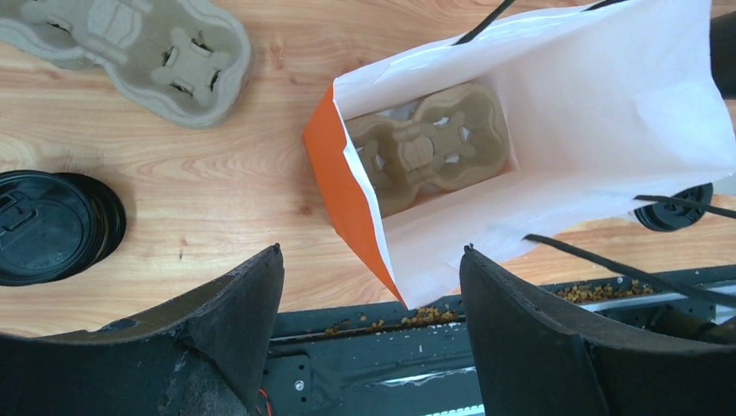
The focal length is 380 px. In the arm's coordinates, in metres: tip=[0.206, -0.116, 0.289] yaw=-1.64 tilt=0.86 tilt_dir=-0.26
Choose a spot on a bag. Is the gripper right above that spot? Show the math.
Bag: pixel (578, 112)
Going straight down, the gripper lands at: (317, 212)
Offset right in the picture ≈ 0.195 m
Offset up in the picture ≈ 0.092 m
Picture right, in the arm's axes = (cos(yaw), sin(yaw)) = (cos(-1.64), sin(-1.64)) = (-0.069, -0.998)
Picture up, in the arm's axes = (-sin(yaw), cos(yaw)) = (0.998, -0.069)
Move = offset right · picture right + offset up · picture up = 0.195 · (-0.069, -0.998) + 0.092 · (0.998, -0.069) = (0.078, -0.201) m
New position = tip + move = (0.206, -0.116) + (0.078, -0.201) = (0.284, -0.317) m
Length of the move = √(0.078² + (-0.201)²) = 0.216 m
Lined up (within 0.02 m)? 0.216 ≥ 0.02, so no
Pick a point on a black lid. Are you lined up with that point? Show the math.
Black lid: pixel (47, 220)
Going straight down, the gripper lands at: (317, 212)
Offset right in the picture ≈ -0.228 m
Offset up in the picture ≈ -0.004 m
Picture right, in the arm's axes = (cos(yaw), sin(yaw)) = (cos(-1.64), sin(-1.64)) = (-0.069, -0.998)
Picture up, in the arm's axes = (-sin(yaw), cos(yaw)) = (0.998, -0.069)
Move = offset right · picture right + offset up · picture up = -0.228 · (-0.069, -0.998) + (-0.004) · (0.998, -0.069) = (0.012, 0.228) m
New position = tip + move = (0.206, -0.116) + (0.012, 0.228) = (0.218, 0.112) m
Length of the move = √(0.012² + 0.228²) = 0.228 m
Lined up (within 0.02 m)? 0.228 ≥ 0.02, so no
